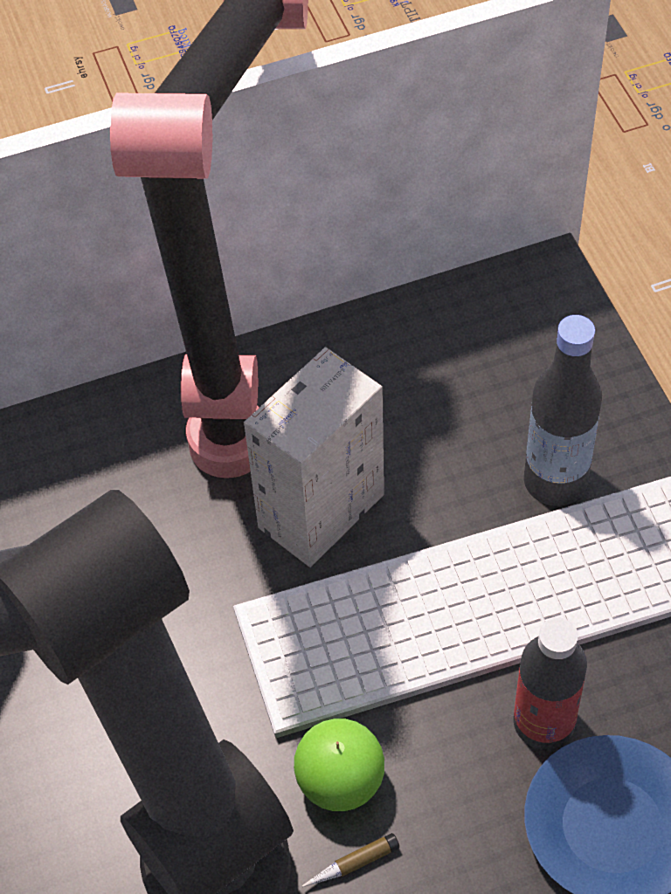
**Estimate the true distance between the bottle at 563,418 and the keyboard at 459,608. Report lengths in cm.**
19 cm

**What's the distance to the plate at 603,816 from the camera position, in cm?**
143 cm

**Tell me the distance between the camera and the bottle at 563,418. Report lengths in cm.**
149 cm

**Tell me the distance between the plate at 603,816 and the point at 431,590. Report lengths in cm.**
25 cm

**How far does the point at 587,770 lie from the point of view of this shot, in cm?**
145 cm

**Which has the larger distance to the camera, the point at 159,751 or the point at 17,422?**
the point at 17,422

